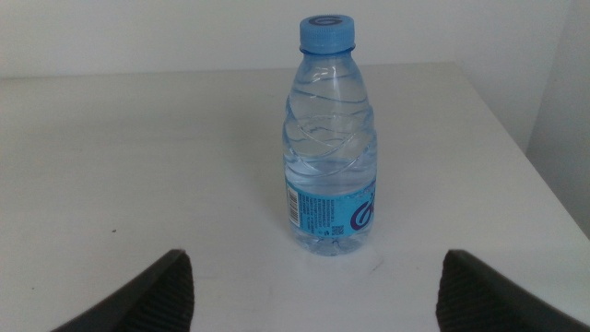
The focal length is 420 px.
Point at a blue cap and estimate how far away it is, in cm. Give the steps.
Pixel: (326, 30)
Endpoints: (300, 34), (354, 34)
Size in pixels = 354 - 300 = 54 px
Real size ≈ 3.0 cm
Distance = focal length * real size / size in pixels = 420 * 3.0 / 54 = 23.3 cm
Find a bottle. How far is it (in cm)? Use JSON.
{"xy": [328, 129], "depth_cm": 25.0}
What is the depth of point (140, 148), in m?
0.45
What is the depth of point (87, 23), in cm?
58.3
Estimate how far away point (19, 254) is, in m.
0.32
